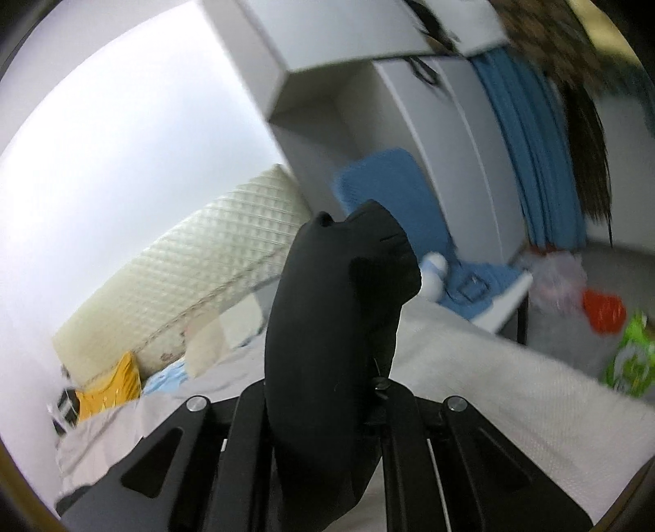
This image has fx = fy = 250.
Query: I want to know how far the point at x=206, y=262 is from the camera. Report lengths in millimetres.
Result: 1037
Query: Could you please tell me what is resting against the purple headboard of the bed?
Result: The headboard is cream, not purple; pillows rest there.
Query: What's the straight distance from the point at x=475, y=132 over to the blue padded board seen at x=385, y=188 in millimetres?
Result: 633
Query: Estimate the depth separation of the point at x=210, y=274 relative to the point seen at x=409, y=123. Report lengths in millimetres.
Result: 264
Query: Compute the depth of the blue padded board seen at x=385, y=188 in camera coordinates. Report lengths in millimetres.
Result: 800
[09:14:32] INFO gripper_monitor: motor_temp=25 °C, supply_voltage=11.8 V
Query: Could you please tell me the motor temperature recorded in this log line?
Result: The recorded motor temperature is 25 °C.
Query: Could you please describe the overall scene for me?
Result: This is a tilted view of a bedroom, with a black gripper holding a dark, soft-looking item in front of a bed with pale covers and a cream quilted headboard. Behind it are white cabinets, a blue padded chair-like item and hanging fabrics. Some plastic bags lie on the floor at the right.
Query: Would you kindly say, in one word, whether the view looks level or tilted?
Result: Tilted
